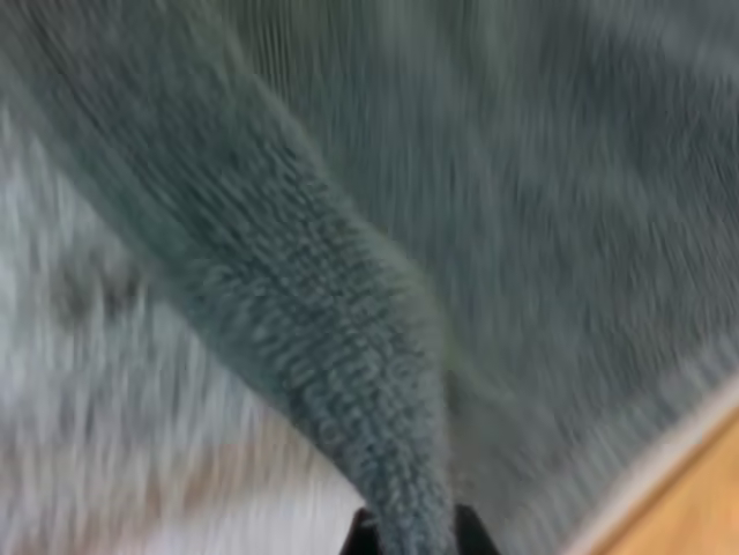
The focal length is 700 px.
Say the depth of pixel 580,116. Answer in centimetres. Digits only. 16.2
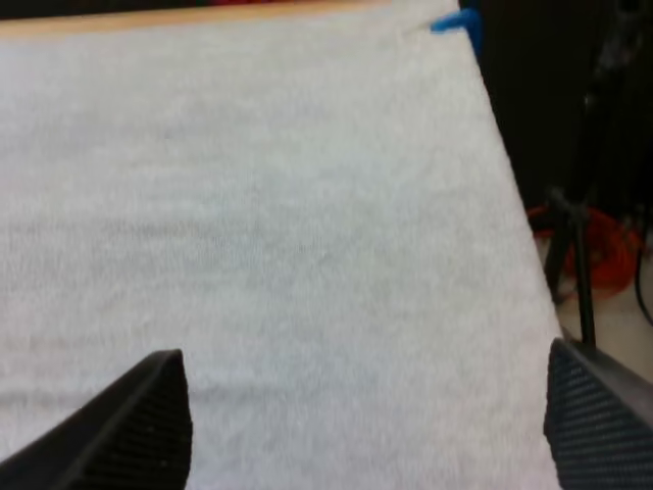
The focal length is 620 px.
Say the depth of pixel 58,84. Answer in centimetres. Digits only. 63.6
